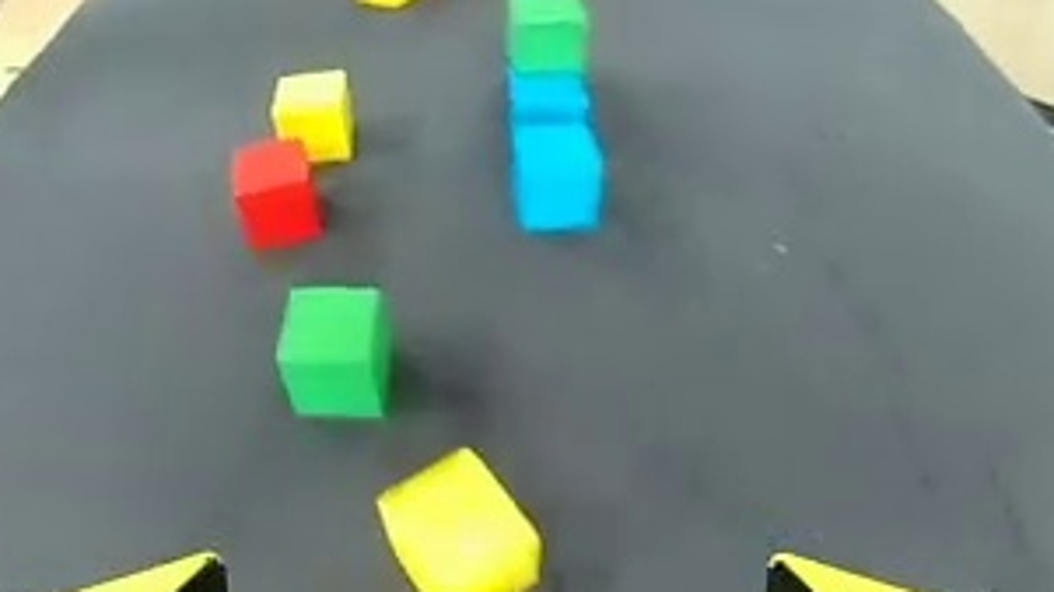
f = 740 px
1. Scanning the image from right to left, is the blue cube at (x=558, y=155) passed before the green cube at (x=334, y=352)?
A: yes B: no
A
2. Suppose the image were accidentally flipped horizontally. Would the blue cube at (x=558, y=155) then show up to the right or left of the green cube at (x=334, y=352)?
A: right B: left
B
